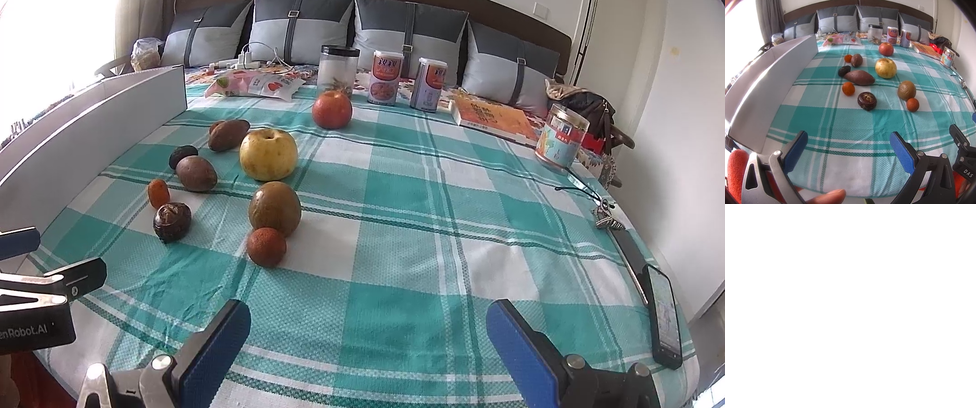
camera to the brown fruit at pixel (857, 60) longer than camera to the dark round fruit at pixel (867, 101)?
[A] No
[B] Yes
[B] Yes

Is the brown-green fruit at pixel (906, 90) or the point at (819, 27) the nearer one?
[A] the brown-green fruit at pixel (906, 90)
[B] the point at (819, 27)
[A] the brown-green fruit at pixel (906, 90)

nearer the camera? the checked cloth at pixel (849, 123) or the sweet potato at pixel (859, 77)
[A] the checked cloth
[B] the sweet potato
[A] the checked cloth

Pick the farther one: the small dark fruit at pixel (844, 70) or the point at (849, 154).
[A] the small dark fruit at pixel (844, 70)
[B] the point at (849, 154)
[A] the small dark fruit at pixel (844, 70)

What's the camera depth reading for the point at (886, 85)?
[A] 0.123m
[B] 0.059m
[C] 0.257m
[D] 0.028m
[C] 0.257m

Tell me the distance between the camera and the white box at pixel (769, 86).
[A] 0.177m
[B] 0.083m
[A] 0.177m

